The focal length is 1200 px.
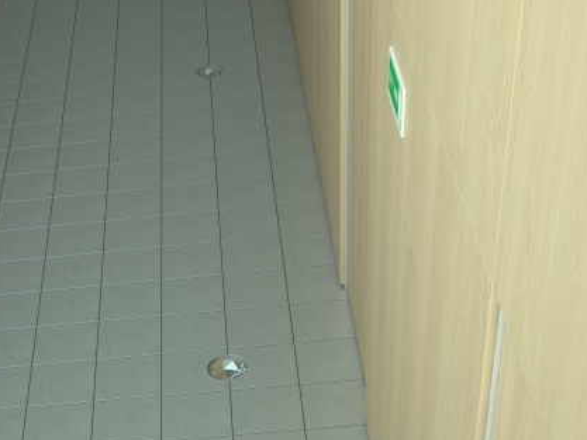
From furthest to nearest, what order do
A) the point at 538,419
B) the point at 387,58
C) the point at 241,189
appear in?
the point at 241,189
the point at 387,58
the point at 538,419

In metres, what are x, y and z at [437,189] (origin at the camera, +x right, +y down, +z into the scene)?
(0.37, -0.07, 3.28)

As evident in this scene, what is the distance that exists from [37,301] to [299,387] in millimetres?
1580

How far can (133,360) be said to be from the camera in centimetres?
583

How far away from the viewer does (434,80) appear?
327 centimetres

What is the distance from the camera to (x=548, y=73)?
2167 millimetres

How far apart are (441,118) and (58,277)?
146 inches

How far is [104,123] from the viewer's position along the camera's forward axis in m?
7.97

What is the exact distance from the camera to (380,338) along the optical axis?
4.64 m

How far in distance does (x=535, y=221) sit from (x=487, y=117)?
1.43 ft

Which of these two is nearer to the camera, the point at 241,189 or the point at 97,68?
the point at 241,189

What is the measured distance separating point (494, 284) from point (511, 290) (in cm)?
15

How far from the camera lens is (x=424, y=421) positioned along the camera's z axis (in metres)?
3.63

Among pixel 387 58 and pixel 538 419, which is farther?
pixel 387 58

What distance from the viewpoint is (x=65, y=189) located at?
728 cm

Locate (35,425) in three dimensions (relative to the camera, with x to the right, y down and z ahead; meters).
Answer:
(-1.18, 0.92, 5.43)

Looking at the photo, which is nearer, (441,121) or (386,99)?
(441,121)

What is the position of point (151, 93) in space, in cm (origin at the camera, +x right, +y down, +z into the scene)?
(-94, -81, 828)

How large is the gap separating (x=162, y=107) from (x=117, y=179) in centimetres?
91

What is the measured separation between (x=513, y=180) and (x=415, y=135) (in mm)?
1188

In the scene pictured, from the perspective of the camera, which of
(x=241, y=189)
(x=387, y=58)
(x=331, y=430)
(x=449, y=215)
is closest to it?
(x=449, y=215)

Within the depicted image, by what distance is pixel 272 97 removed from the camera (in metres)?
8.12

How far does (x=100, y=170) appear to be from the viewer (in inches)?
293
